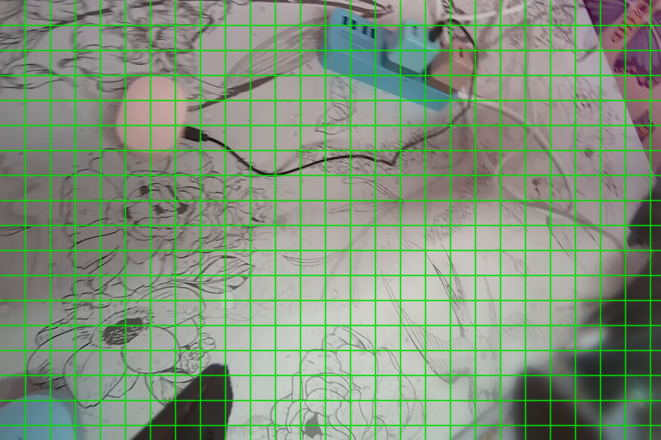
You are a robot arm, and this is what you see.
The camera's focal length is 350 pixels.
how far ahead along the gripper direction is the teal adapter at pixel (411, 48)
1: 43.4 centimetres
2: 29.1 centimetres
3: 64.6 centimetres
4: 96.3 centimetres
2
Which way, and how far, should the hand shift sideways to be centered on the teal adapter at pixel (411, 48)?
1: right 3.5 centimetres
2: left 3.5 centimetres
1
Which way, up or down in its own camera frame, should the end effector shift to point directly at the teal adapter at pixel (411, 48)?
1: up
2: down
1
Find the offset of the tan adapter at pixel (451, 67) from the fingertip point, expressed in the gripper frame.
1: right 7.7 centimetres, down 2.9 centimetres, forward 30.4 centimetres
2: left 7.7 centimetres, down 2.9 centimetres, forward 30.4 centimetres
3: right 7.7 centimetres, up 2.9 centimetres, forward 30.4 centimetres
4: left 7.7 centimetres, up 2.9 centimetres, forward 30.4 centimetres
3
